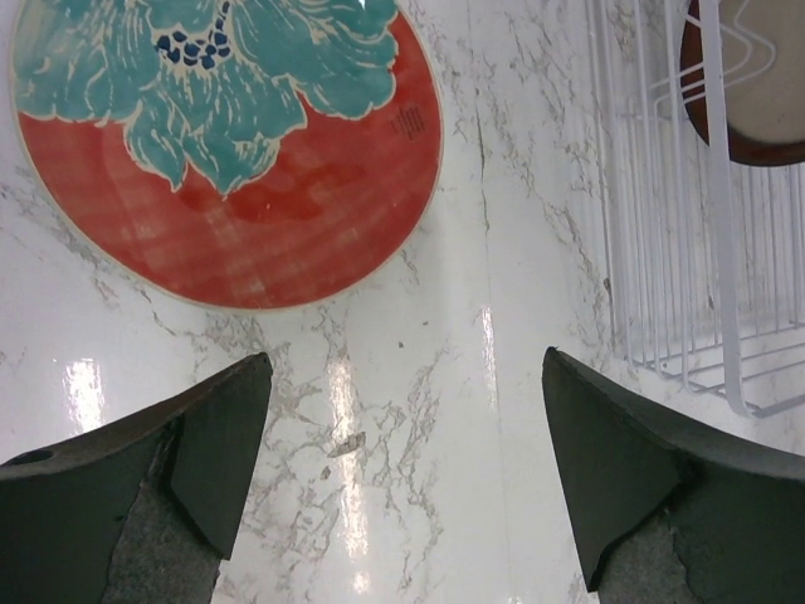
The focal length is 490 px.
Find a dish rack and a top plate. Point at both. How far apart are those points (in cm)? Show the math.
Dish rack: pixel (672, 302), depth ~ 42.7 cm
Top plate: pixel (242, 147), depth ~ 27.1 cm
Gap across the image ~ 33.3 cm
Depth gap = 42.7 - 27.1 = 15.6 cm
Total distance = sqrt(gap across the image**2 + depth gap**2) = sqrt(33.3**2 + 15.6**2) = 36.8 cm
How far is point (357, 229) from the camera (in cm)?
28.9
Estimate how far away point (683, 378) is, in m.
0.42
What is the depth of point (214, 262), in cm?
25.8
